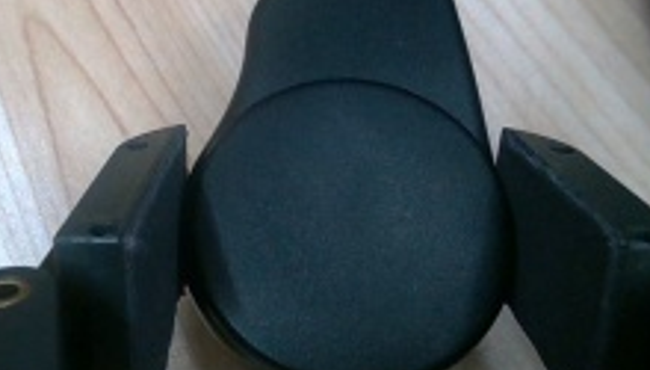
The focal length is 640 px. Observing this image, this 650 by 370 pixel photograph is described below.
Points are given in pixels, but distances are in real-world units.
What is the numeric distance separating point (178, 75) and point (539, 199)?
2.96 inches

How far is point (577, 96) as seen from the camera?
13.8cm

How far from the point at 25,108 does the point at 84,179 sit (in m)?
0.02

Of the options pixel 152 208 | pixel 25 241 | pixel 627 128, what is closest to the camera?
pixel 152 208

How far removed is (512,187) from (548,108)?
46 millimetres

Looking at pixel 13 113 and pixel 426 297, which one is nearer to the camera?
pixel 426 297

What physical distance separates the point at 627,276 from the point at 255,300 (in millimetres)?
44

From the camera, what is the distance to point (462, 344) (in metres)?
0.09

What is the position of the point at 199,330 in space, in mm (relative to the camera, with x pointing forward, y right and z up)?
(107, -21, -24)

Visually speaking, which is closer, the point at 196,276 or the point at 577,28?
the point at 196,276

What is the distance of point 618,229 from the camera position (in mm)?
75

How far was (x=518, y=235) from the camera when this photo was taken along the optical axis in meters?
0.10

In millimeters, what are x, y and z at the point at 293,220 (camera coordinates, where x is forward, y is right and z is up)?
(88, -4, -5)

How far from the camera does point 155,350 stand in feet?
0.26

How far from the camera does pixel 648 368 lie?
0.257ft

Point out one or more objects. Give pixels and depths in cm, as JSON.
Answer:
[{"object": "black round gadget", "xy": [347, 241], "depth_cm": 8.8}]

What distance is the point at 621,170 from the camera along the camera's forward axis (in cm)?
13.3

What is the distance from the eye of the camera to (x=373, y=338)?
0.279 feet
